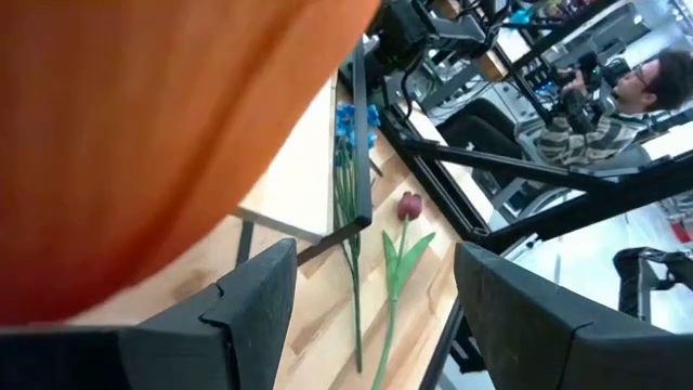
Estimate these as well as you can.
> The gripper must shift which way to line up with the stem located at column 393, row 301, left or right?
right
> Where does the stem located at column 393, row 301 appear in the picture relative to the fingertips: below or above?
below
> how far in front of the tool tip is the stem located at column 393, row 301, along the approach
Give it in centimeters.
26.9 cm
